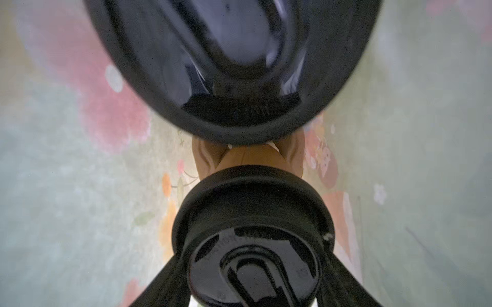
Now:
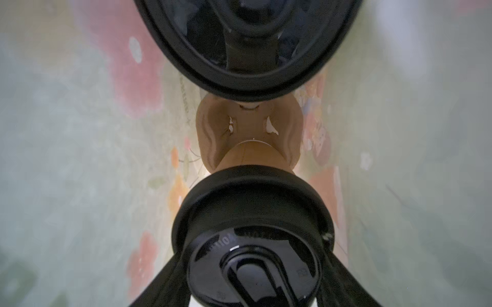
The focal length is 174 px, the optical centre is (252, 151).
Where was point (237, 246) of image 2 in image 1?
moved
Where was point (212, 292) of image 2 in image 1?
moved
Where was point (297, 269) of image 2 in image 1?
on the gripper
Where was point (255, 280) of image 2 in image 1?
moved
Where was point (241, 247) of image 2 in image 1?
moved
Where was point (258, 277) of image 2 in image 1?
moved
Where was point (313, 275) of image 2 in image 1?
on the gripper
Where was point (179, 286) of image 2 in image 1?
on the gripper
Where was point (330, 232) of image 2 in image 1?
on the gripper
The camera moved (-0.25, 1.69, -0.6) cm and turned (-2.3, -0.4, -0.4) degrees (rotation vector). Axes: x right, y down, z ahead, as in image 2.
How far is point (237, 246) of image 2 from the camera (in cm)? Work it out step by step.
Same point in image 1: it moved, so can't triangulate
Depth by eye ≈ 6.8 cm
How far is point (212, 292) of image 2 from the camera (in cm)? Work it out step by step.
Same point in image 1: it moved, so can't triangulate
Depth by eye ≈ 7.4 cm
